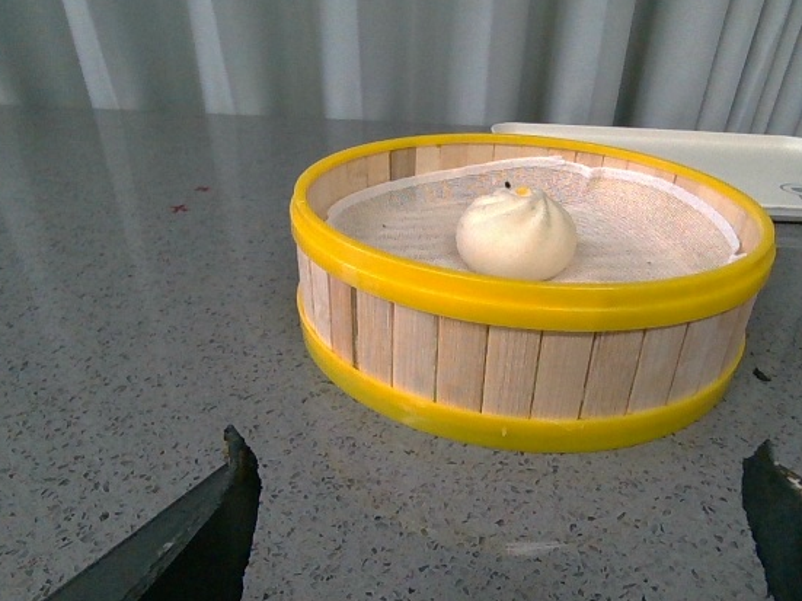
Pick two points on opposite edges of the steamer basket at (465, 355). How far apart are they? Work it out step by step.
True span ≈ 17.8 cm
Opposite edges: (300, 274), (750, 312)
Span in the image = √((750 − 300)² + (312 − 274)²) = 452 px
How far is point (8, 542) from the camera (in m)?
0.170
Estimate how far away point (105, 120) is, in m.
0.661
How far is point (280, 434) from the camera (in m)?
0.218
